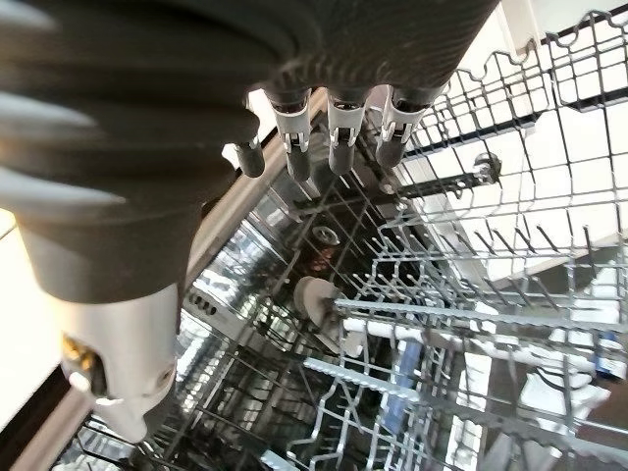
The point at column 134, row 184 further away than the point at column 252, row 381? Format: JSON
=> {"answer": false}
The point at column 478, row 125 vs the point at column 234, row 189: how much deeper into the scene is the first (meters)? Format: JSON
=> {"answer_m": 0.083}
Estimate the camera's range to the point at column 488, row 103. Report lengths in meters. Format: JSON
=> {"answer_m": 0.352}
